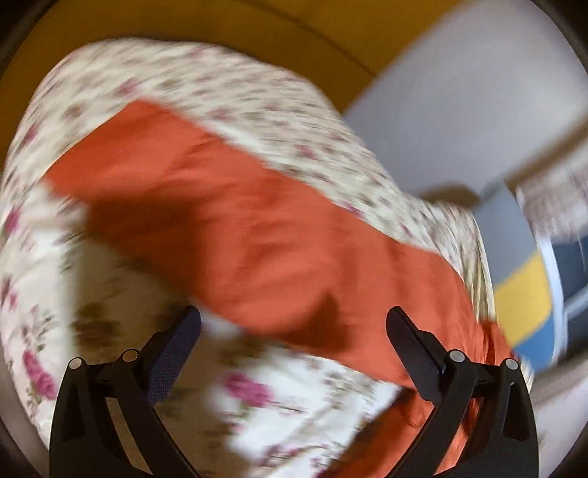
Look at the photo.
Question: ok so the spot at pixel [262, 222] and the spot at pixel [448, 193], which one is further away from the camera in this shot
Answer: the spot at pixel [448, 193]

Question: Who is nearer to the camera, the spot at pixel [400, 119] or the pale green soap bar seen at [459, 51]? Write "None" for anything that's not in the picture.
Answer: None

